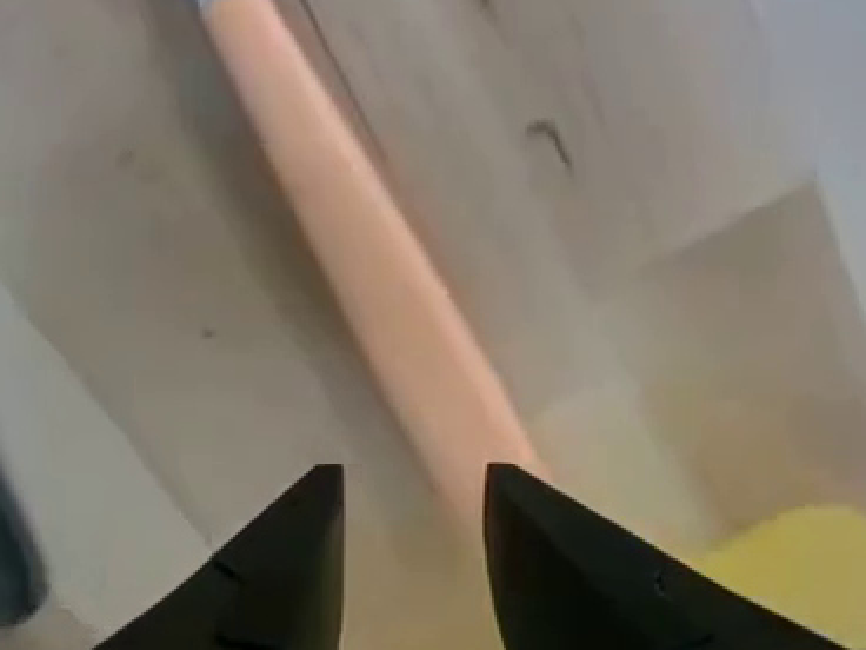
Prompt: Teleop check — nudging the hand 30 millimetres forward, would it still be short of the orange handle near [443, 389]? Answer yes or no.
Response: yes

